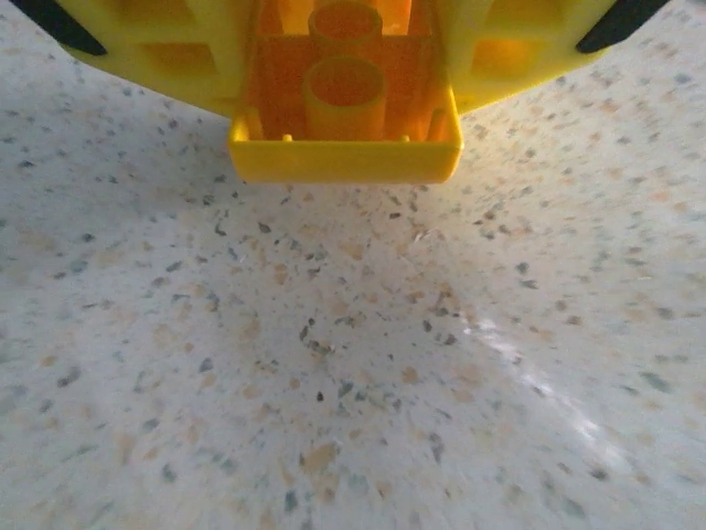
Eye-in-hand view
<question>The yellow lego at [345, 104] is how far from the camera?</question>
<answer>Approx. 7.1 centimetres</answer>
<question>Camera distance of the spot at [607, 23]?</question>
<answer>Approx. 5.6 centimetres</answer>
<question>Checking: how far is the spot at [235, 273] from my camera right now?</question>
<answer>Approx. 8.2 centimetres</answer>
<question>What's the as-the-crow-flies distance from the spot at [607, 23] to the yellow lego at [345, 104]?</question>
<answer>Approx. 3.8 centimetres</answer>
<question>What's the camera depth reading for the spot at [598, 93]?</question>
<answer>Approx. 10.8 centimetres</answer>
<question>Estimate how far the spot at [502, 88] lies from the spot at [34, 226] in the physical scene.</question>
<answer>Approx. 9.3 centimetres</answer>
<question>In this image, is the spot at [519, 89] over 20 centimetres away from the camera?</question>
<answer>No</answer>
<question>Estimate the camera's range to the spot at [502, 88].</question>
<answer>Approx. 7.3 centimetres</answer>
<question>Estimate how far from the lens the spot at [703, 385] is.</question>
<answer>Approx. 7.4 centimetres</answer>
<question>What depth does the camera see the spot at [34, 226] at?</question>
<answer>Approx. 8.6 centimetres</answer>
